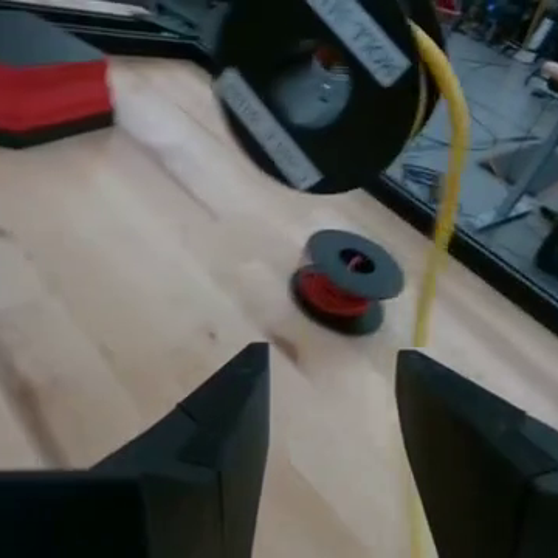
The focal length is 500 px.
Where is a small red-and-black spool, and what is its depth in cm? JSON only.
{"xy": [346, 278], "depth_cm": 30.1}
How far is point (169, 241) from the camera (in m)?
0.326
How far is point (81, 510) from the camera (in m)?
0.035
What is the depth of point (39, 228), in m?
0.293
